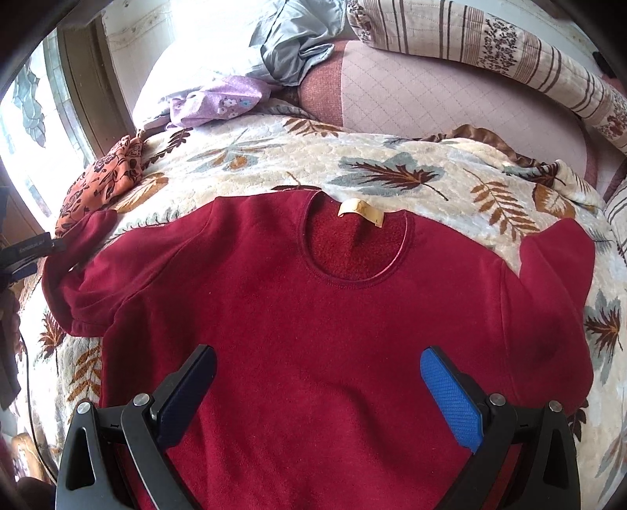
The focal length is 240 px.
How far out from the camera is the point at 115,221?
29.1cm

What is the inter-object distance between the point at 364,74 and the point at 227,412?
0.544 m

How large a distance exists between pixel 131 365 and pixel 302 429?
13.7cm

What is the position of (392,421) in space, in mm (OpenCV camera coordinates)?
(51, 93, 133)

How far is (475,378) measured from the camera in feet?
0.465

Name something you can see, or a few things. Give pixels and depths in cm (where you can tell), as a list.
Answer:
- leaf-patterned blanket (392,168): 30.7 cm
- tan label (360,210): 22.8 cm
- striped bolster (490,51)
- pink quilted sheet (431,102): 32.9 cm
- red sweater (313,333): 17.5 cm

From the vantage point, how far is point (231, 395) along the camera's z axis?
0.147 metres

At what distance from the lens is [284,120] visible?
390 millimetres

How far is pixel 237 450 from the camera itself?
0.123m

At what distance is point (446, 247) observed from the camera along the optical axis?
0.209m

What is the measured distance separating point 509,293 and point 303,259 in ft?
0.658

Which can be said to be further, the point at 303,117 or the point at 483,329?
the point at 303,117

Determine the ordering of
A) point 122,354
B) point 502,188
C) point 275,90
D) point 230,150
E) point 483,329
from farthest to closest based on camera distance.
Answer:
point 275,90, point 230,150, point 502,188, point 483,329, point 122,354

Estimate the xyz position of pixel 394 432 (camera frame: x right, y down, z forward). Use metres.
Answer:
(0.051, 0.099, 0.128)

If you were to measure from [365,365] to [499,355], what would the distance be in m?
0.116

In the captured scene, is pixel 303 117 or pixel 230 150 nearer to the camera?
pixel 230 150

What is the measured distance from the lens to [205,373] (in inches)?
3.70

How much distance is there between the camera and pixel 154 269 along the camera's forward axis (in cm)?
19.3
